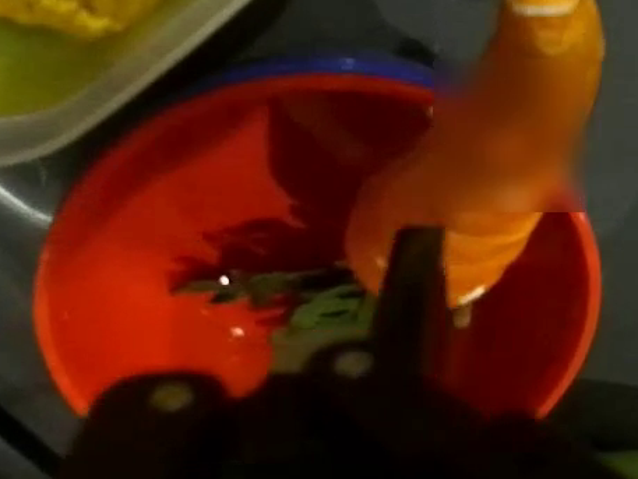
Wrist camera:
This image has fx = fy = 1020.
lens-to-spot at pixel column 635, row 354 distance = 13.7 inches
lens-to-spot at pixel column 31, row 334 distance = 13.7 inches
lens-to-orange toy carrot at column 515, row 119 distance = 6.6 inches
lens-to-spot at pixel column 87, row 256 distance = 11.1 inches
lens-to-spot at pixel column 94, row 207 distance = 10.5 inches
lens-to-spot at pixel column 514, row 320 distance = 11.7 inches
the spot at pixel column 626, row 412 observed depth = 14.4 inches
